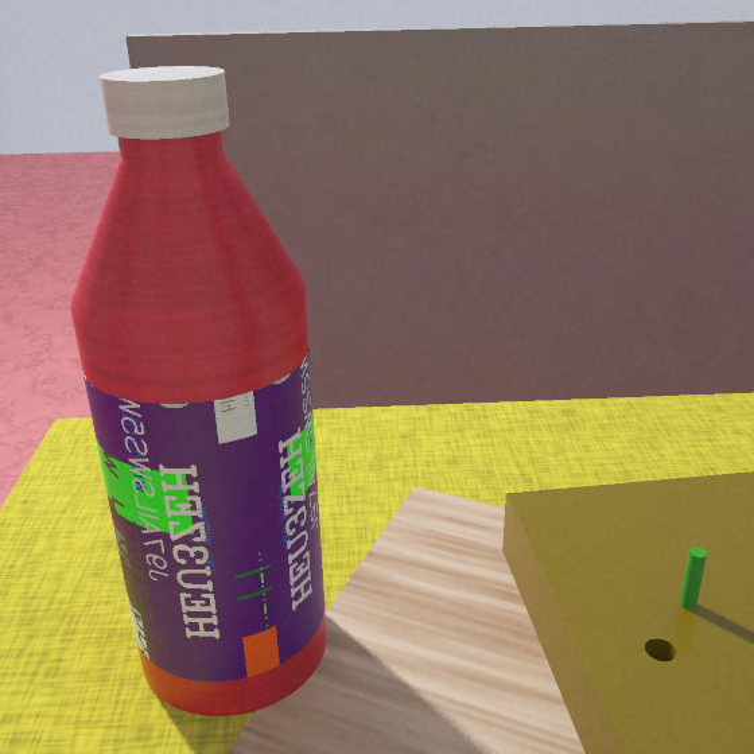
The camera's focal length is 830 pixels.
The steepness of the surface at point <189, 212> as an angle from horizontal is 63°.
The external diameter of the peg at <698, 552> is 0.005 meters.
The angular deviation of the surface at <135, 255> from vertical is 27°.
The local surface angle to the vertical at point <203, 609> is 0°.
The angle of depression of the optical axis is 27°.
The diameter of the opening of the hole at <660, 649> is 0.009 meters.
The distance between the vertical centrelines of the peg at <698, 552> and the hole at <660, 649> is 0.024 meters.
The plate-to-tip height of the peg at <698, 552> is 0.021 meters.
